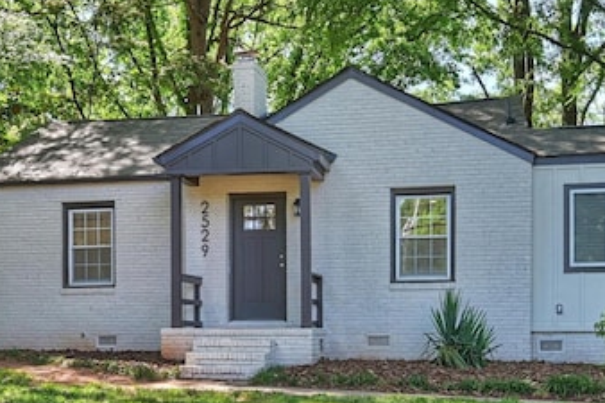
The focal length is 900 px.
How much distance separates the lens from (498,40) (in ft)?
72.8

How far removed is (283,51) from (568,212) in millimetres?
14496

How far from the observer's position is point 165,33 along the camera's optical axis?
1075 inches

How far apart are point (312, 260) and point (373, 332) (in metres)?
1.43

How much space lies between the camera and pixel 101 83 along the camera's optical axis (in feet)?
62.5

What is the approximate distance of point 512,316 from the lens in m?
13.1

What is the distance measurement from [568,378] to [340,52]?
13.4m

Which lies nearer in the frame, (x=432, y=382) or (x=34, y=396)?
(x=34, y=396)

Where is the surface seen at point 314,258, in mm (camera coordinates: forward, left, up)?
(13821, -177, -881)

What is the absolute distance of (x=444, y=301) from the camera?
43.1 feet

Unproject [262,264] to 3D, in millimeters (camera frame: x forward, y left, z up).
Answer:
(14021, 631, -978)

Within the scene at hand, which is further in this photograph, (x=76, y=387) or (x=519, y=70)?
(x=519, y=70)

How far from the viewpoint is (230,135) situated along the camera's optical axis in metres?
13.1

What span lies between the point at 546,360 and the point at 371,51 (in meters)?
11.7

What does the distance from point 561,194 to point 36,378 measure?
7761 mm

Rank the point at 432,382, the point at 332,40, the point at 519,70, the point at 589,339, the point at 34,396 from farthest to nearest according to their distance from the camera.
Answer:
1. the point at 519,70
2. the point at 332,40
3. the point at 589,339
4. the point at 432,382
5. the point at 34,396

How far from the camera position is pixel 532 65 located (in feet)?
78.4

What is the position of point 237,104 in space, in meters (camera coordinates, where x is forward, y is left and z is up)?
(14.46, 1.06, 1.56)

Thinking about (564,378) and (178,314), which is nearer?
(564,378)

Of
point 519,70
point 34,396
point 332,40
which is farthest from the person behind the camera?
point 519,70

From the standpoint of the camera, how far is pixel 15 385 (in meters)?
9.76

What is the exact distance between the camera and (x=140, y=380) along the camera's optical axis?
36.1ft

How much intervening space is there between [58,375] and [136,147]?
535 centimetres
